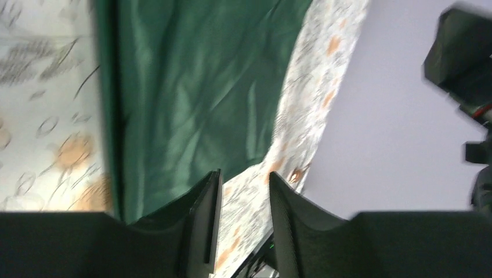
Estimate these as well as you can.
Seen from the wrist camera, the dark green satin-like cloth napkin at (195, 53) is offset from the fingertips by 3.4 cm left.
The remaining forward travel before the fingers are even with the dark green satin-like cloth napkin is 7.6 cm.
